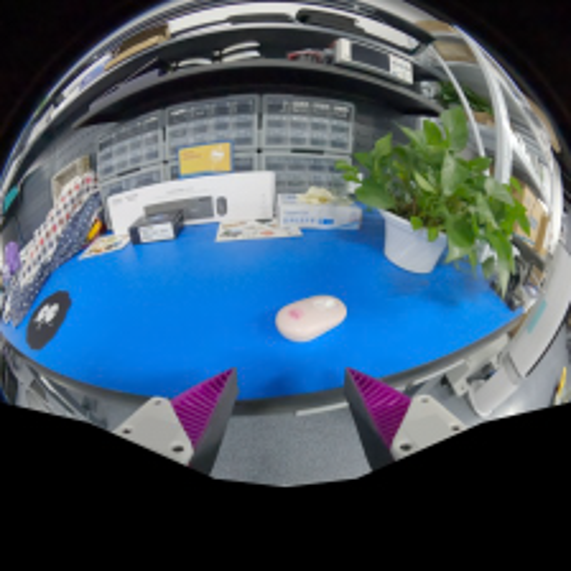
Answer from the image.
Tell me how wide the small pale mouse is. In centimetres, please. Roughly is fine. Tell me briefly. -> Looks like 4 centimetres.
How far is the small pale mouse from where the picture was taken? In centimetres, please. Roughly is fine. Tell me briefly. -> 27 centimetres, roughly.
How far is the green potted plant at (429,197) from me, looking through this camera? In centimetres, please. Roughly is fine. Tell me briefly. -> Roughly 29 centimetres from the viewpoint.
